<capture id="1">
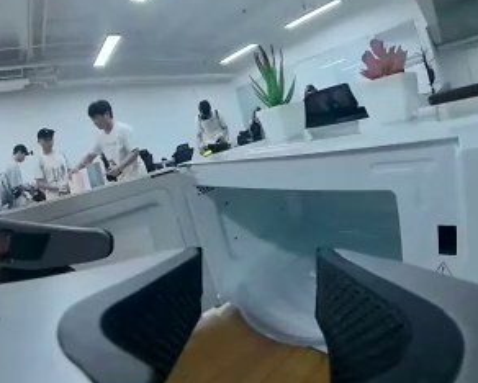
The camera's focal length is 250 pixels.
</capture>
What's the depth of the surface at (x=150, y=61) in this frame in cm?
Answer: 480.2 centimeters
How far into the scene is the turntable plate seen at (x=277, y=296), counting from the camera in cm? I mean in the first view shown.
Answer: 34.6 centimeters
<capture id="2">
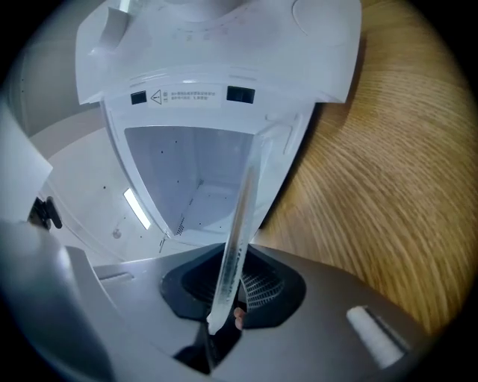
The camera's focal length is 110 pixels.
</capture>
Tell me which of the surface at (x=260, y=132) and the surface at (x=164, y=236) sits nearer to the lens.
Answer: the surface at (x=260, y=132)
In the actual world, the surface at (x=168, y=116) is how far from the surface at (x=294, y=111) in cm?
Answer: 11.3 centimeters
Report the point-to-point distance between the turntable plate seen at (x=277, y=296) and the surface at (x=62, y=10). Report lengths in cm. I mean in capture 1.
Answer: 457.3 centimeters
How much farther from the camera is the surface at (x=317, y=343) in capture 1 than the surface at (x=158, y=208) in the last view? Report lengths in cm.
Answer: 7.0 centimeters
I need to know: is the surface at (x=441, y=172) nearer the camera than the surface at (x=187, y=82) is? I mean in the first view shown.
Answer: yes
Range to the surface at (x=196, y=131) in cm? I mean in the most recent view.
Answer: 31.6 centimeters
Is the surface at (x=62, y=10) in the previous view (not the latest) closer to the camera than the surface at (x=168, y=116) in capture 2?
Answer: no
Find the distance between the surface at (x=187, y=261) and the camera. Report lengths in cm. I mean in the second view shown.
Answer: 6.4 centimeters
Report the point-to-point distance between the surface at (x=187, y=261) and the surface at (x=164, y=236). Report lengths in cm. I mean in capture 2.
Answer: 27.7 centimeters
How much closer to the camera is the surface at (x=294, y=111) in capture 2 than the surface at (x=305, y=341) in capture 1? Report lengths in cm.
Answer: 19.7 centimeters
